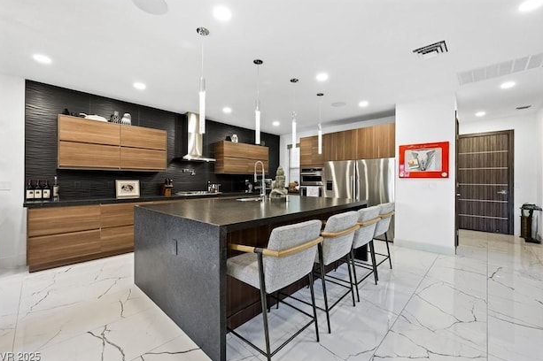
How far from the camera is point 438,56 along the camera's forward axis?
2.64 metres

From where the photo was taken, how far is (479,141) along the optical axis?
536 centimetres

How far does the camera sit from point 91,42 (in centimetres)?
245

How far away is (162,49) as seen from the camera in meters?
2.54

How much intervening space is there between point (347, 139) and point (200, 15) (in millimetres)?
3903

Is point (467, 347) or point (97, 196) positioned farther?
point (97, 196)

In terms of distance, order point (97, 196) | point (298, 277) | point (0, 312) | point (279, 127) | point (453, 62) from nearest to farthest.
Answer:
point (298, 277), point (0, 312), point (453, 62), point (97, 196), point (279, 127)

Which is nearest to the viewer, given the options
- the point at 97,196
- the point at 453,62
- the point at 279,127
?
the point at 453,62

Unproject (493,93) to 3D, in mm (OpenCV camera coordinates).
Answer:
(3459, -1357, 3706)

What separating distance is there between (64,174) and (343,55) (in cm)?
427

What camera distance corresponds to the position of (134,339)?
1.77 metres

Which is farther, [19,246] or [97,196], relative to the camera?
[97,196]

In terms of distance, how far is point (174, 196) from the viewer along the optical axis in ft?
14.3

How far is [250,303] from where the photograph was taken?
2007 mm

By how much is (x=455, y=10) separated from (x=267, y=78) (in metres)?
2.04

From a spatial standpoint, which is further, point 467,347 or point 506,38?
point 506,38

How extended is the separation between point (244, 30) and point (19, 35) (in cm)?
218

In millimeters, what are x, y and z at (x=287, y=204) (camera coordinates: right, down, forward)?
(172, 262, 2596)

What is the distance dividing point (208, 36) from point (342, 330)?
2827 millimetres

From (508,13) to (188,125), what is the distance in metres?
4.71

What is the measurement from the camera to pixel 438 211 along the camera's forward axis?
388cm

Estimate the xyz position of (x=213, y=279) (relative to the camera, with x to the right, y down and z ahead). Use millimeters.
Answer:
(-365, 626, 1534)

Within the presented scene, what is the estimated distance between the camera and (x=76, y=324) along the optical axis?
195cm
